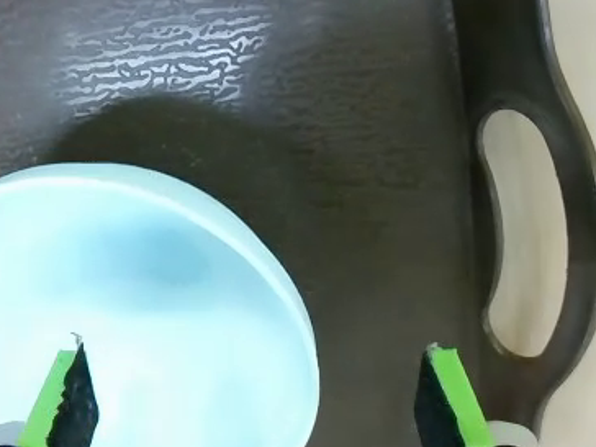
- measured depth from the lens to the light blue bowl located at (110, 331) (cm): 16
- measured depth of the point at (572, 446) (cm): 24
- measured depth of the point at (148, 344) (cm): 16
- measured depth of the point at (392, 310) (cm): 20
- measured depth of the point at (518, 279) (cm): 19
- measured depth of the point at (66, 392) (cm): 12
